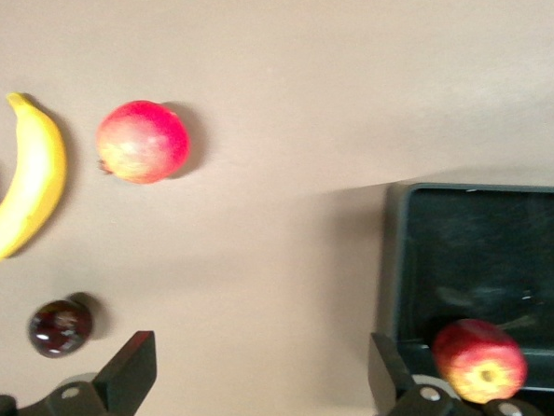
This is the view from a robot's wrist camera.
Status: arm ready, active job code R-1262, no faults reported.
Would you say the point at (x=137, y=104) or the small dark fruit @ (x=61, y=326) is farther from the camera? the small dark fruit @ (x=61, y=326)
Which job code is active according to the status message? R-1262
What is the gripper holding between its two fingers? It isn't holding anything between its fingers.
Distance from camera to the point at (x=2, y=253): does it exceed 7 inches? (yes/no) yes
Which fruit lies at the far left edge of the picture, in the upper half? A banana
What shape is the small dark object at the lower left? It is round, like a ball.
